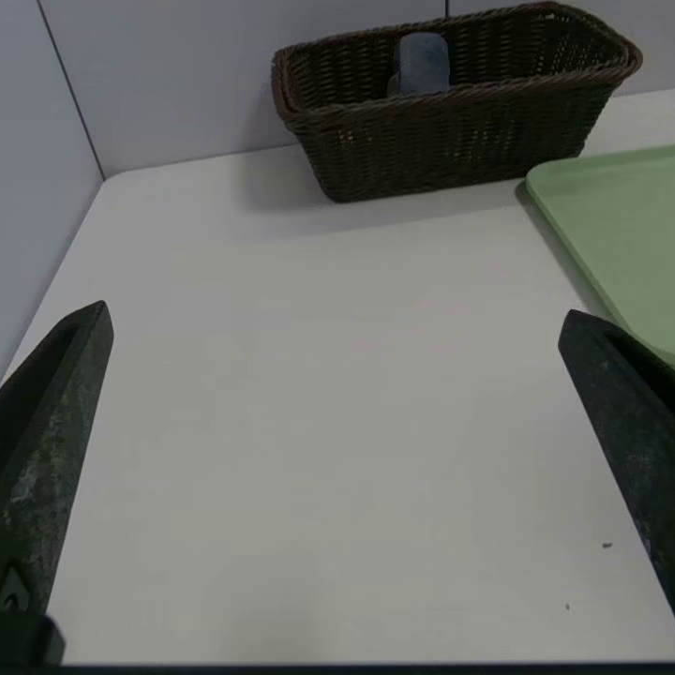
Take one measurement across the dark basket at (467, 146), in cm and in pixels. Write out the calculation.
Actual size: about 26.5 cm
Edge pixels: (289, 128), (633, 72)
Size in pixels = sqrt((633 - 289)^2 + (128 - 72)^2) = 349 px
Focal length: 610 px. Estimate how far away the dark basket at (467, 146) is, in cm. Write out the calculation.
Depth = focal length * actual size / size in pixels = 610 * 26.5 / 349 = 46.3 cm
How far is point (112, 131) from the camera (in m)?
0.68
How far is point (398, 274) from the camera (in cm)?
46.2
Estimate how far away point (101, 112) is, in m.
0.67
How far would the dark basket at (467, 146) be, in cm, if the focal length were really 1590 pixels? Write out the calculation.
Depth = focal length * actual size / size in pixels = 1590 * 26.5 / 349 = 120.7 cm
